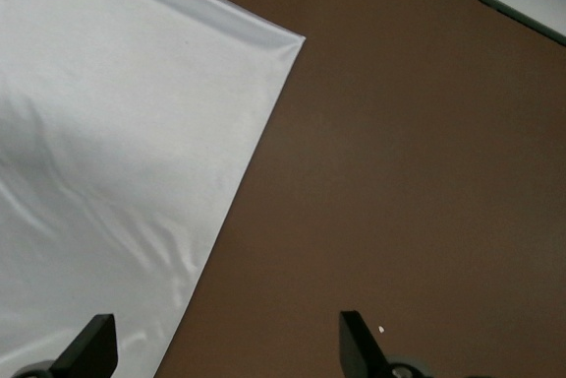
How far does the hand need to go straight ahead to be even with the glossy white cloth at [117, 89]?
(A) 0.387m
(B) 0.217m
A
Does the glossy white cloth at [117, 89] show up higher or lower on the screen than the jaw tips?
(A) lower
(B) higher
B
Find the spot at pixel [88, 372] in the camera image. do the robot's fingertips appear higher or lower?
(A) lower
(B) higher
B
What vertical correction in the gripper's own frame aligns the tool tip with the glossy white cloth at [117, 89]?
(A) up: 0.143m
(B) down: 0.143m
A
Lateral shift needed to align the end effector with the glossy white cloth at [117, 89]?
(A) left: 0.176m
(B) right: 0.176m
A
